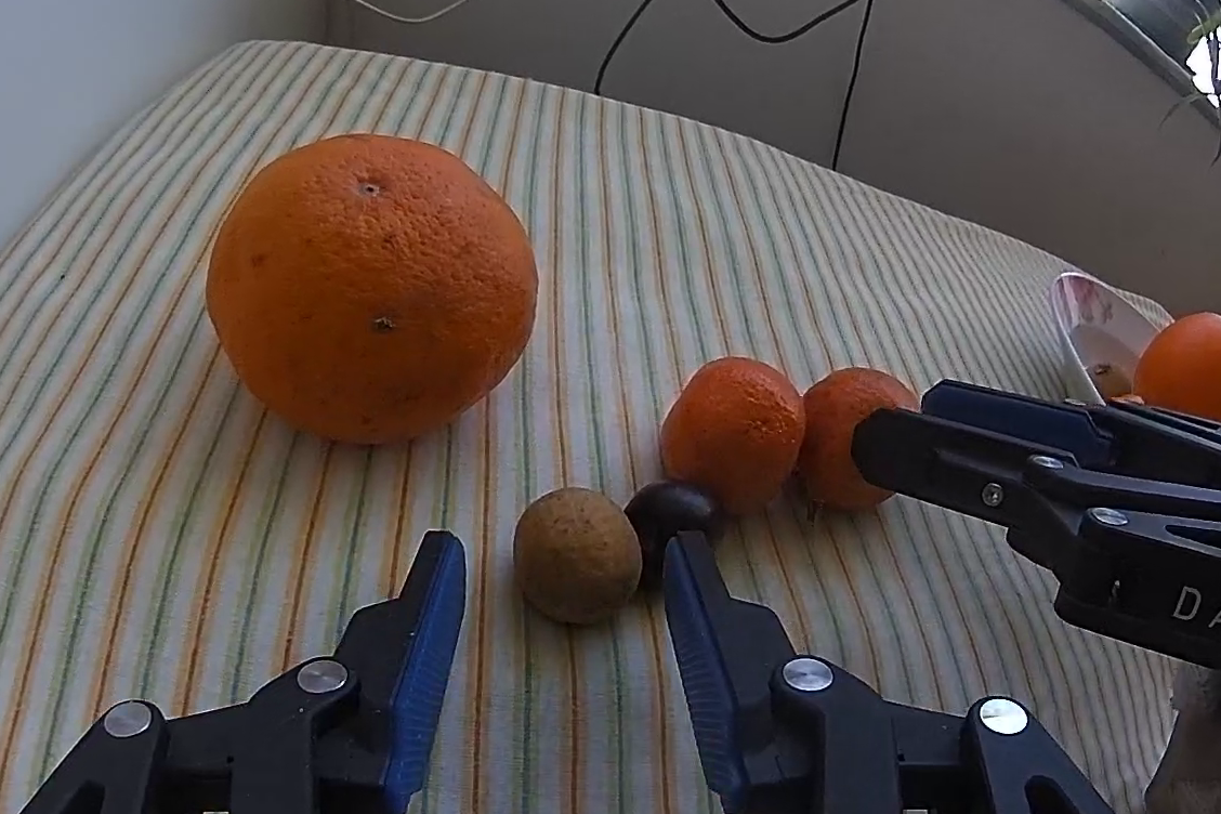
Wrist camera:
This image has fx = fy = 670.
The real width of the small brown fruit at (575, 546) is roughly 0.024 metres.
The camera sees the small brown fruit at (575, 546) at a depth of 0.119 metres.
